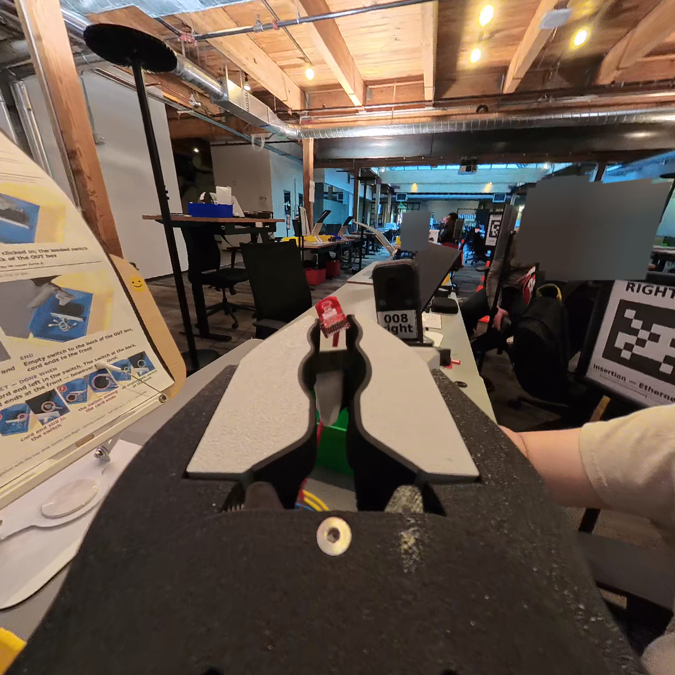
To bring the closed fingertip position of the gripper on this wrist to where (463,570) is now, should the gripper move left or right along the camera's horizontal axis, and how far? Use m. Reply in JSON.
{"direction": "right", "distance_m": 0.022}

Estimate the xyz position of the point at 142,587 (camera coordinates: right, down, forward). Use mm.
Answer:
(-30, 38, 43)

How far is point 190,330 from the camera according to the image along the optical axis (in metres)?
2.095

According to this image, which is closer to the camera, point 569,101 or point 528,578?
point 528,578

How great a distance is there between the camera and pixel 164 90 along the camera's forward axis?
4586mm

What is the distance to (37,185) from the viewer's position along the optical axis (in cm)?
36.6

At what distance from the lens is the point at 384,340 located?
0.355ft

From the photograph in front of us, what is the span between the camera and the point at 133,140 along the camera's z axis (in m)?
4.438

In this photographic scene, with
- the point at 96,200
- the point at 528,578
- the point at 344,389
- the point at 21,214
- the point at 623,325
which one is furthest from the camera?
the point at 96,200

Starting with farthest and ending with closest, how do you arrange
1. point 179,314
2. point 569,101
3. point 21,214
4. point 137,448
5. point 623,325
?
point 569,101
point 179,314
point 623,325
point 137,448
point 21,214

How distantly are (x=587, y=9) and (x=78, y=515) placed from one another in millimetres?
5932

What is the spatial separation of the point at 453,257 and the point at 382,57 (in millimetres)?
5440

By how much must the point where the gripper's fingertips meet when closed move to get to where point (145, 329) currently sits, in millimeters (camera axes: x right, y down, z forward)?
(-296, -3, 294)

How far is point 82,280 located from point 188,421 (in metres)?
0.431

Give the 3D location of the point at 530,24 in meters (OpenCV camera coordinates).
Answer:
(2.412, -3.912, 3.543)

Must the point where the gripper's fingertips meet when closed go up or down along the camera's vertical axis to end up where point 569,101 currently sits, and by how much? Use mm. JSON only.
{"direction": "up", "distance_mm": 3690}

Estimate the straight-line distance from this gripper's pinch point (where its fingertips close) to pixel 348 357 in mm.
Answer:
69

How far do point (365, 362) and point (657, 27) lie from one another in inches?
228.35

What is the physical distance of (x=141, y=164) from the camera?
4.614 m

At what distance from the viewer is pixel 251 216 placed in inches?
119.87

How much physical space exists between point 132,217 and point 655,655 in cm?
606.9

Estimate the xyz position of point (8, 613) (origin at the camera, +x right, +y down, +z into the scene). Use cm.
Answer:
(-34.5, 28.9, 29.7)

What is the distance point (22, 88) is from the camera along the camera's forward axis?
304.3cm

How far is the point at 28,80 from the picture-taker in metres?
3.115

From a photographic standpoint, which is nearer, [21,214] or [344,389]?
[344,389]

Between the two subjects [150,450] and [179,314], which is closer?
[150,450]

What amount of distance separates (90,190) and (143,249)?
286.7cm
